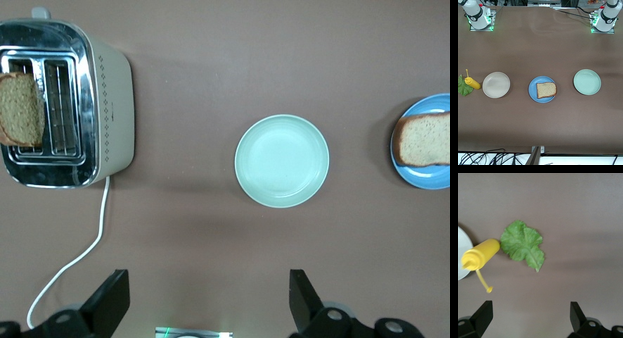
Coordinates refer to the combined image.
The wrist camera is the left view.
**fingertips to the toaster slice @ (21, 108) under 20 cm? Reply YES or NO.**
NO

